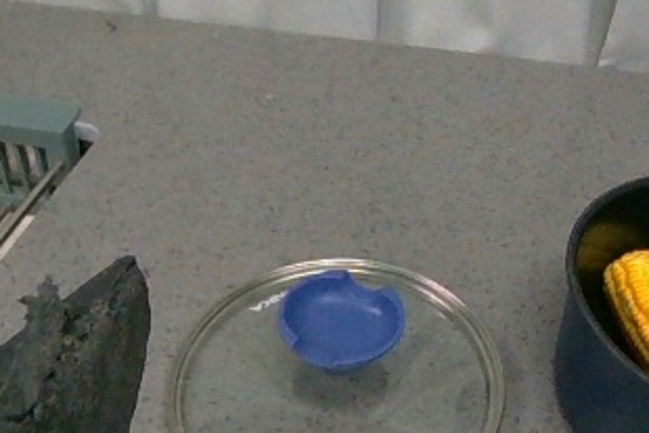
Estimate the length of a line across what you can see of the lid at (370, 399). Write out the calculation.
True size: about 16.4 cm
Endpoints: (170, 399), (503, 399)
Size in the image = 503 - 170 = 333 px
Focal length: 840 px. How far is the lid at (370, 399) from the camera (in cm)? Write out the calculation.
Distance from the camera = focal length * true size / size in the image = 840 * 16.4 / 333 = 41.4 cm
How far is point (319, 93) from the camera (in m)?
0.67
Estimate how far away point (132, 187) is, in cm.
55.6
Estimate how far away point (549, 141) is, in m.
0.63
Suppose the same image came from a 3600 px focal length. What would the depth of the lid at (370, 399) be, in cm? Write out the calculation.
Distance from the camera = focal length * true size / size in the image = 3600 * 16.4 / 333 = 177.3 cm
